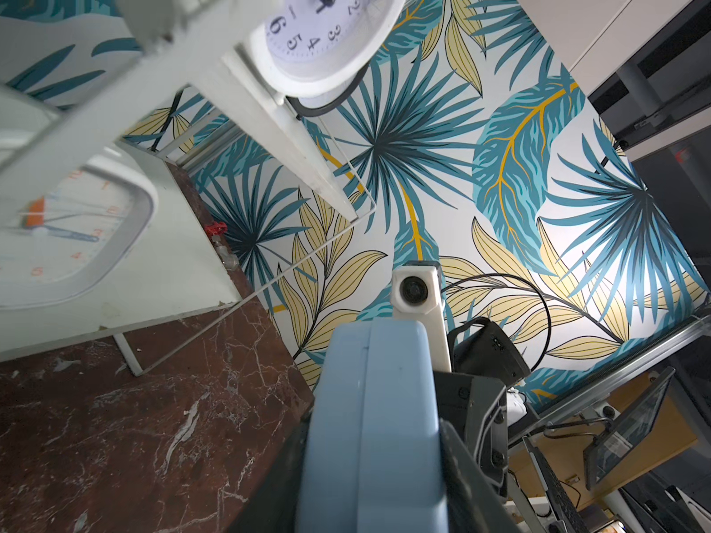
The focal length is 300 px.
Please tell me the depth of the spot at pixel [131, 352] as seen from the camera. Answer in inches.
It's 15.7 in away.

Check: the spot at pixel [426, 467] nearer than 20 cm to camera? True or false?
true

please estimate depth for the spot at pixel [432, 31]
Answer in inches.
I'd estimate 29.8 in.

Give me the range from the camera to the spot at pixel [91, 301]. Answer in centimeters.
Around 20.9 cm.

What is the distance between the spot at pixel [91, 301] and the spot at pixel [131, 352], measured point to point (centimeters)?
Roughly 23.4 cm in a straight line.

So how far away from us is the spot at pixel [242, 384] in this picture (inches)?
The camera is 21.7 in from the spot at pixel [242, 384].

